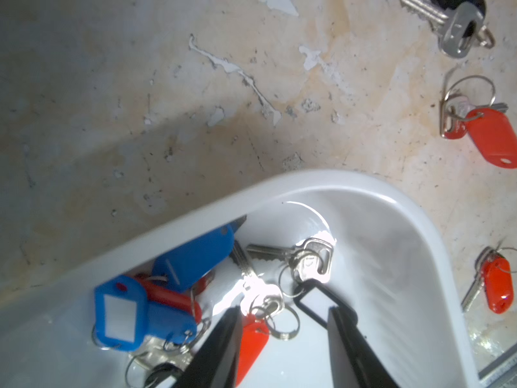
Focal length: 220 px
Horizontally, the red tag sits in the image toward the right.
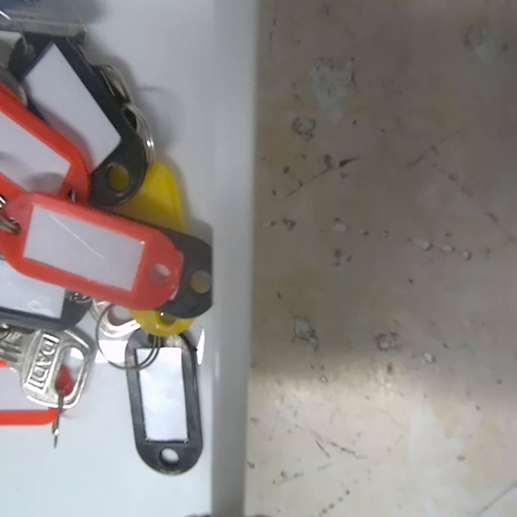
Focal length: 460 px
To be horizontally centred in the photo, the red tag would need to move right.
